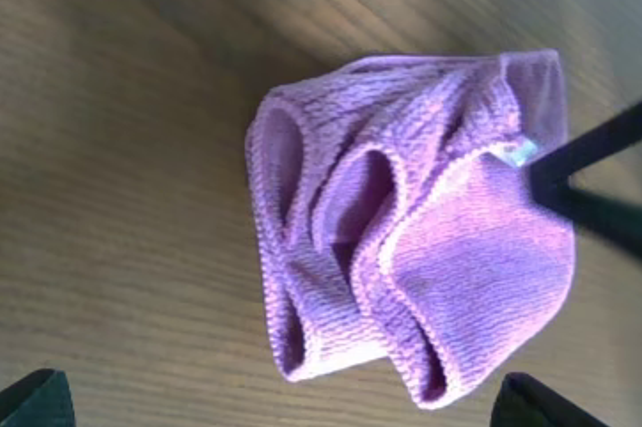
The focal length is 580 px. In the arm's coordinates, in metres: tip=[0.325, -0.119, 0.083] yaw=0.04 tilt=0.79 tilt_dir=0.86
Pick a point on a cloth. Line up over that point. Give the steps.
Cloth: pixel (417, 259)
Where the gripper would land: (95, 331)
Offset right in the image ~ 0.093 m
Offset up in the image ~ 0.023 m
Image right, in the arm's axes = (cos(yaw), sin(yaw)) = (cos(0.04), sin(0.04)) = (0.999, 0.040)
Image up, in the arm's axes = (-sin(yaw), cos(yaw)) = (-0.040, 0.999)
Move = offset right * image right + offset up * image up = 0.093 * (0.999, 0.040) + 0.023 * (-0.040, 0.999) = (0.092, 0.027) m
New position = tip + move = (0.325, -0.119) + (0.092, 0.027) = (0.417, -0.092) m
Length of the move = sqrt(0.092**2 + 0.027**2) = 0.096 m
Lined up before moving (within 0.02 m)? 0.096 >= 0.02, so no
